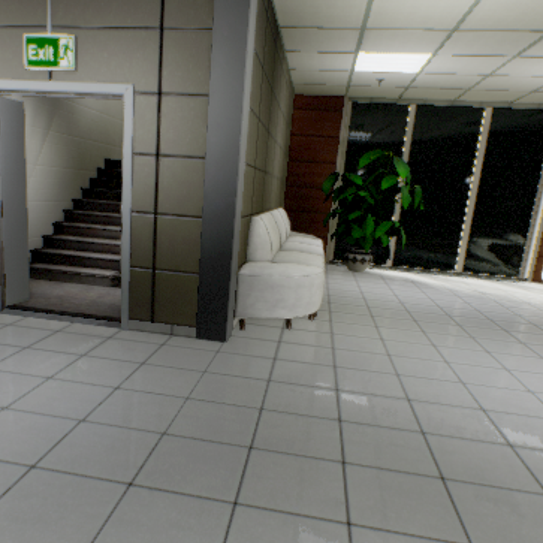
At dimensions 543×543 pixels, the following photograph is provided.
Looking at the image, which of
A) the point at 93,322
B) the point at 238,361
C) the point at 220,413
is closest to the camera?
the point at 220,413

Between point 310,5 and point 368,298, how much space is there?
3.72 m

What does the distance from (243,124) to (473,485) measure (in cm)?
308

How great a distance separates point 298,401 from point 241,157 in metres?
2.12

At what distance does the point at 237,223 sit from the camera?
168 inches

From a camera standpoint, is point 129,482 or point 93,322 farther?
point 93,322

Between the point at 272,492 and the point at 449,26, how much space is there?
551 centimetres

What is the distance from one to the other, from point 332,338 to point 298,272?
29.3 inches

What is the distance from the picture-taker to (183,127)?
4132 millimetres

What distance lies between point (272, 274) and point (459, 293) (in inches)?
175

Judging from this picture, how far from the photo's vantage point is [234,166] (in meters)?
4.11

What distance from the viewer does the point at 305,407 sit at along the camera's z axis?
10.4 ft

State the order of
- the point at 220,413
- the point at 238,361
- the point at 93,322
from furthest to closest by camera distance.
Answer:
the point at 93,322
the point at 238,361
the point at 220,413

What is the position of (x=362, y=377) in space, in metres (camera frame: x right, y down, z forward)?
(0.71, 0.85, 3.82)

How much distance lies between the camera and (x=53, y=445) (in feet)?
7.73

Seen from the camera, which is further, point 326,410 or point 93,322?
point 93,322

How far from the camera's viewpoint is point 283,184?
31.6 ft

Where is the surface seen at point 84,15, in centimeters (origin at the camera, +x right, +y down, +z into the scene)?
(-159, -213, 407)

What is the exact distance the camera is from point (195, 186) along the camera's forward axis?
165 inches

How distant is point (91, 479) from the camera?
2115 millimetres

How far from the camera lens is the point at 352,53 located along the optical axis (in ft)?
22.9

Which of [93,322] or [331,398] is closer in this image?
[331,398]

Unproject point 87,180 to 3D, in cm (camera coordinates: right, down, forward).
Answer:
(-318, -154, 807)
